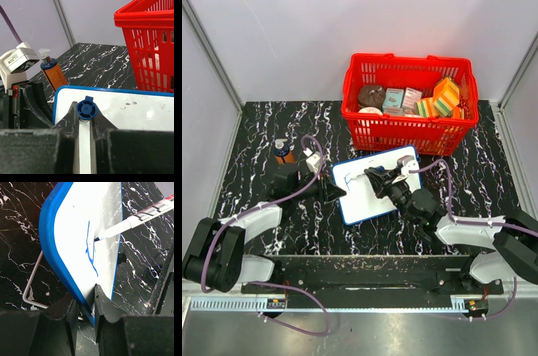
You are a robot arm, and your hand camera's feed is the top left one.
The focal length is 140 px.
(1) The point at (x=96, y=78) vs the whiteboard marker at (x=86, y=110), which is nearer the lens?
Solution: The whiteboard marker at (x=86, y=110).
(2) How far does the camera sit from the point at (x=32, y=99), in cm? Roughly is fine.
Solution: 24 cm.
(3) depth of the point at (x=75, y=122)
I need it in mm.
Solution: 92 mm.
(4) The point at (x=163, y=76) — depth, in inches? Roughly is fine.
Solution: 12 in.
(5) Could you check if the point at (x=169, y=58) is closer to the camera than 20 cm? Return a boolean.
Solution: False
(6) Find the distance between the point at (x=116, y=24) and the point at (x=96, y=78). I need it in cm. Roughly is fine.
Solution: 27 cm.
